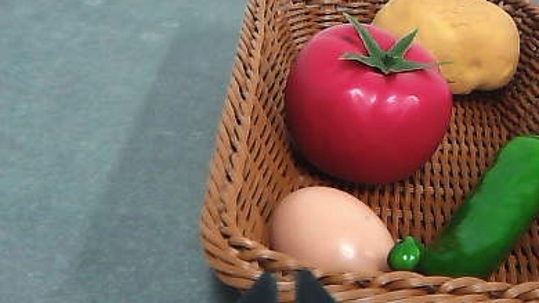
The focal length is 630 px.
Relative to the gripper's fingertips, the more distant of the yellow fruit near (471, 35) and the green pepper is the yellow fruit.
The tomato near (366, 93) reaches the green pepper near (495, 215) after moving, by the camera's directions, 2.1 inches to the right, 2.1 inches down and 0.7 inches back.
